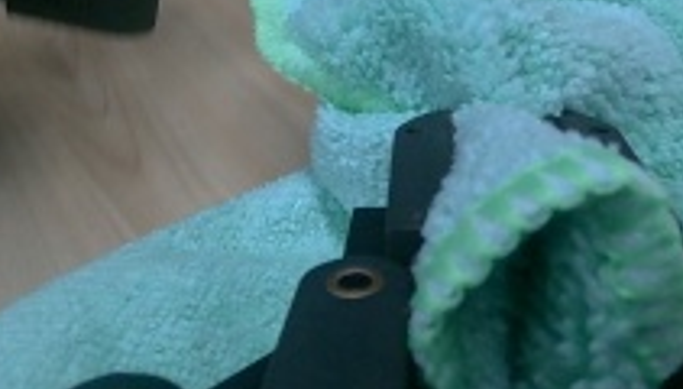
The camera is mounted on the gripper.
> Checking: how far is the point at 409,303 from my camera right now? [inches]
The point at 409,303 sits about 2.8in away.
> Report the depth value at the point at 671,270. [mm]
65mm.
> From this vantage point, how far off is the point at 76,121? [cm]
I'd say 28.5cm.
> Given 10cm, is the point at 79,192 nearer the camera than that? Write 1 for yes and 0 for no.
0
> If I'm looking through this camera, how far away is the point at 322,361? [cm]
Roughly 6.3cm from the viewpoint.
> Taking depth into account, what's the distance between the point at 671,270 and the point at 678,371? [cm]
The distance is about 1.0cm.
